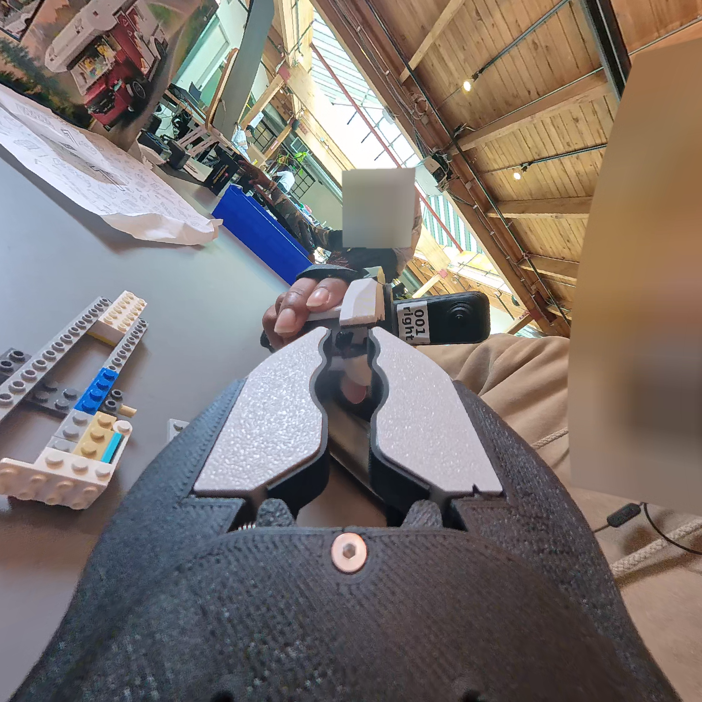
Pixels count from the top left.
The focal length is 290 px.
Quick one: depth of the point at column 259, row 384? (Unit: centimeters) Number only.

9.3

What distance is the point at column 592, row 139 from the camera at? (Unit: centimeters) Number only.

296.7

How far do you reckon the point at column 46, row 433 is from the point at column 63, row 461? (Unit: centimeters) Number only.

3.4

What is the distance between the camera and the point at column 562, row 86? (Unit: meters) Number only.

2.809

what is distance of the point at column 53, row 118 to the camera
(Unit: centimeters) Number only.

33.7

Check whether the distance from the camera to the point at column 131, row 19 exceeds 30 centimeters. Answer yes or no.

yes

